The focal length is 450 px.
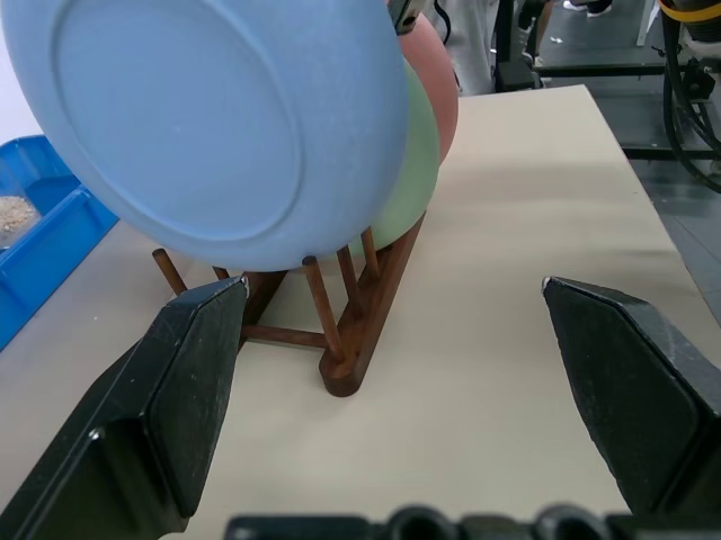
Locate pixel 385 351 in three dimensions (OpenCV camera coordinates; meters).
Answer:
(0.017, 0.051, 0.286)

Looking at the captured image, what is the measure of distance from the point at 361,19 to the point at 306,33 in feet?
0.07

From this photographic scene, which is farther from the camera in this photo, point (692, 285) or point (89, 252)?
point (89, 252)

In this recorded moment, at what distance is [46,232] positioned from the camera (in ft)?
1.32

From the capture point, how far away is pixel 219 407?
0.08 m

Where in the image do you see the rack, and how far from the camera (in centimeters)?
[361,327], 28.6 centimeters

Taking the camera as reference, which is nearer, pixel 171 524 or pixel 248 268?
pixel 171 524

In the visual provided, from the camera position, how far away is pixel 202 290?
0.09 metres

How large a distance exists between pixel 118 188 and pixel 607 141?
1.472 feet

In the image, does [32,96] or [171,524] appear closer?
[171,524]

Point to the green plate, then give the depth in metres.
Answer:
(418, 169), 0.280 metres

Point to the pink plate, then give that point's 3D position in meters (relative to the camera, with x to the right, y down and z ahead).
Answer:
[441,95], at (0.057, -0.124, 0.310)

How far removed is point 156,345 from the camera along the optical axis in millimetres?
68

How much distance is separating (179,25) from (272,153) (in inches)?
2.23

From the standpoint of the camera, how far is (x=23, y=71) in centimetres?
19.4

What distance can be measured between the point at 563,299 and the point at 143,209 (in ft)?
0.70

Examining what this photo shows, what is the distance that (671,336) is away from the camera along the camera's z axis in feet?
0.23

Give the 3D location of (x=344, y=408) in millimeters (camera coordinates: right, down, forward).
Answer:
(-9, 79, 257)

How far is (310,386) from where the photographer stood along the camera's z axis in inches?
10.75

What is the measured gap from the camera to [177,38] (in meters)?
0.17
